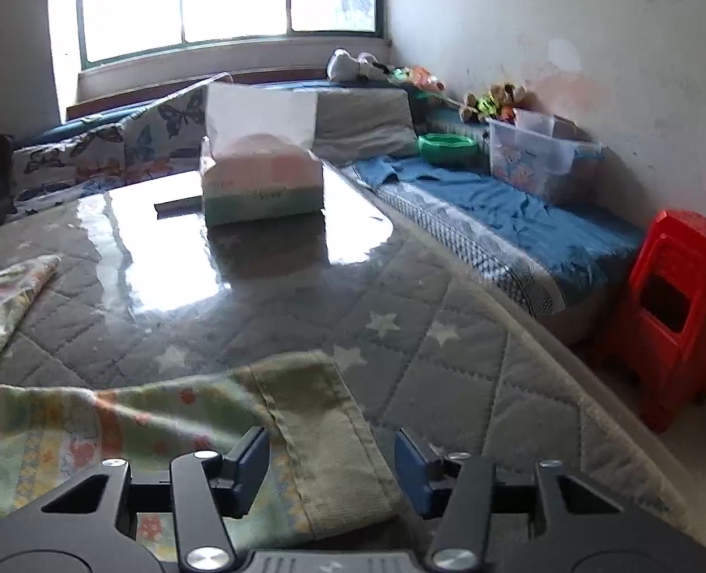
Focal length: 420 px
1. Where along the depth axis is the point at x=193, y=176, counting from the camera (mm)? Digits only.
568
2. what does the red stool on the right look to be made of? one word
Plastic
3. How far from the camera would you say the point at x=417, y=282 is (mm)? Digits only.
299
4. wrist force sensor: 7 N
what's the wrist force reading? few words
7 N
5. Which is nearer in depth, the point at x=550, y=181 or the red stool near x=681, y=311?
red stool near x=681, y=311
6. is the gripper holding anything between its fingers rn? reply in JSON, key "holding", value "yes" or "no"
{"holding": "no"}
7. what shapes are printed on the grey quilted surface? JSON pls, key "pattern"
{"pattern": "stars"}
